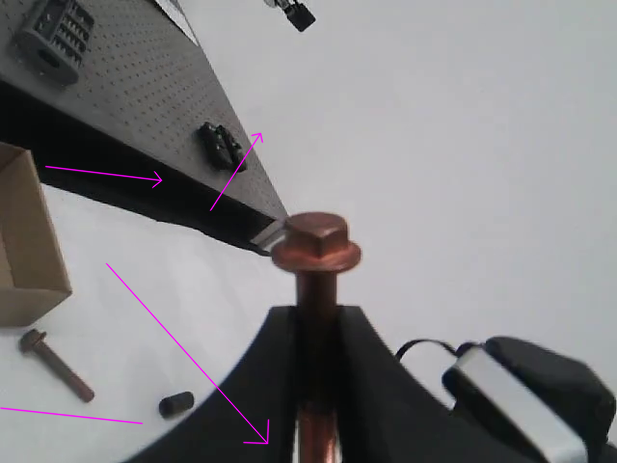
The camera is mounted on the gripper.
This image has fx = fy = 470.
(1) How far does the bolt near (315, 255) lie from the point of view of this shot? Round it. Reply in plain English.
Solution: The camera is 0.10 m from the bolt near (315, 255).
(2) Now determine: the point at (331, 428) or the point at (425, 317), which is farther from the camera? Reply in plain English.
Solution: The point at (425, 317), it's more distant.
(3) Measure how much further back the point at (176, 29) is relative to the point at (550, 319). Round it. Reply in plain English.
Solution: Depth difference is 0.38 m.
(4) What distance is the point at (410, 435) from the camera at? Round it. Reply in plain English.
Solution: Somewhere near 0.07 m.
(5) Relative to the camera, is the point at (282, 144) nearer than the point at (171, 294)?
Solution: no
